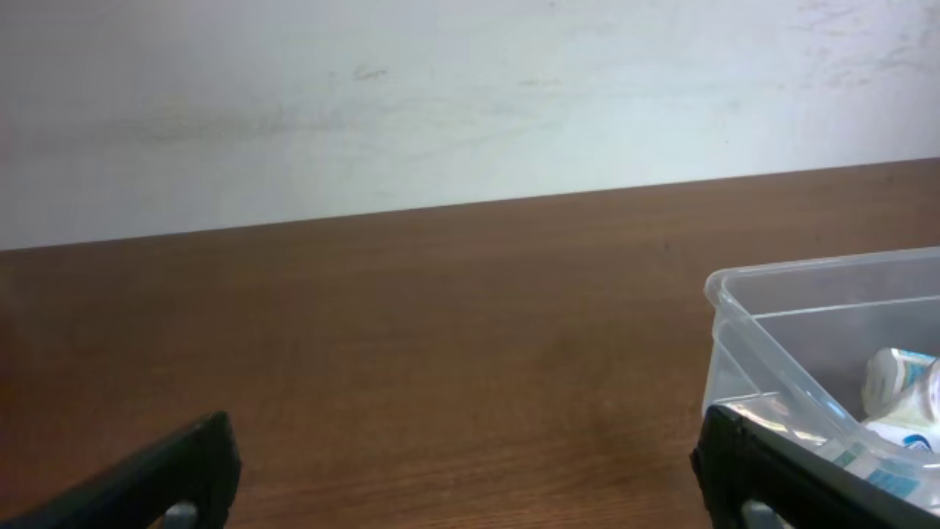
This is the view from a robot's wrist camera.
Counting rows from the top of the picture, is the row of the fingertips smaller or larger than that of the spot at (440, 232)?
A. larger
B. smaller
A.
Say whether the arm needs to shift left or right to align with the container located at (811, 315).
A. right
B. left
A.
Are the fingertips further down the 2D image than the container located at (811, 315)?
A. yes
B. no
A.
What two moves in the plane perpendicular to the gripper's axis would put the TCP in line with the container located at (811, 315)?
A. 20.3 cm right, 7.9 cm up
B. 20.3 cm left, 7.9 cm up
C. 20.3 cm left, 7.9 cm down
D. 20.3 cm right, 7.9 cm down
D.
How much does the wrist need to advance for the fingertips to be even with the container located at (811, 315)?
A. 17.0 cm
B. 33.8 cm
A.
